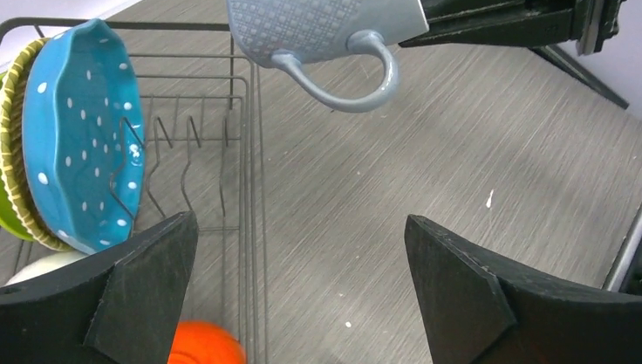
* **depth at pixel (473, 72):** 0.57 m
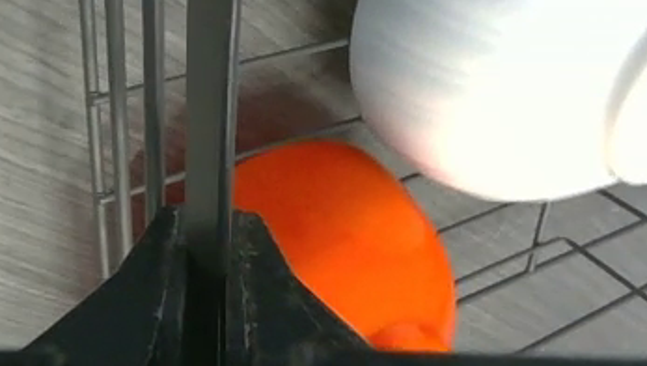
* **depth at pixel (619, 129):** 0.21 m
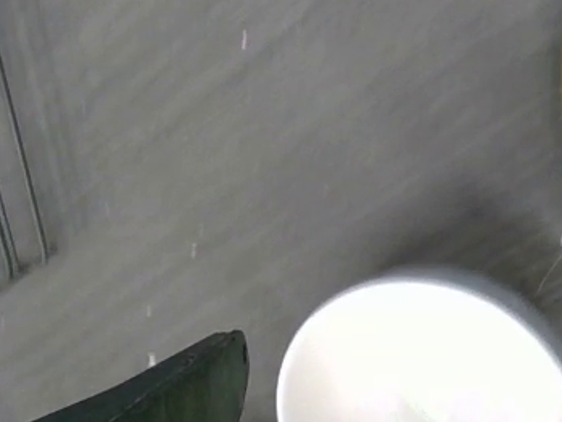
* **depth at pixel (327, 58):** 0.31 m
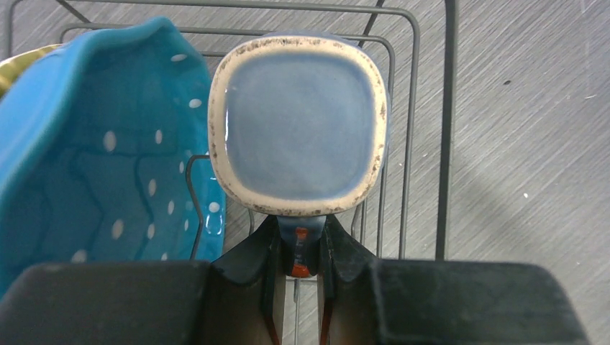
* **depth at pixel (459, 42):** 0.25 m
